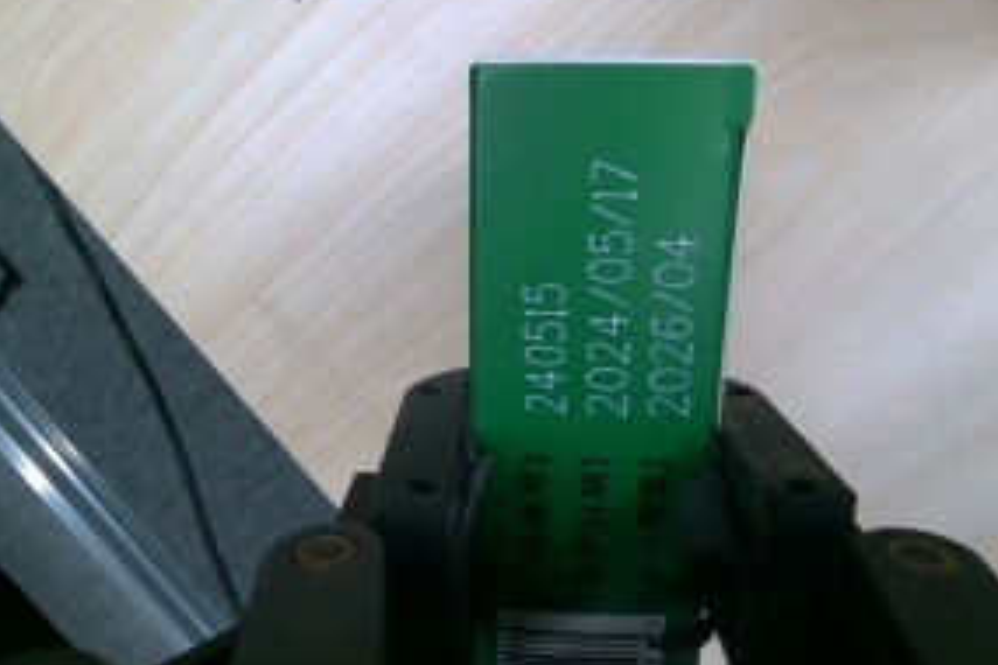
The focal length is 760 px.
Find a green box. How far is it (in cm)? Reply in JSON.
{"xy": [607, 141], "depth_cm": 8.1}
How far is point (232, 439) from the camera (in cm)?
98.9
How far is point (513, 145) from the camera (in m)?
0.082
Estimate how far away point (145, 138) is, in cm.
25.6
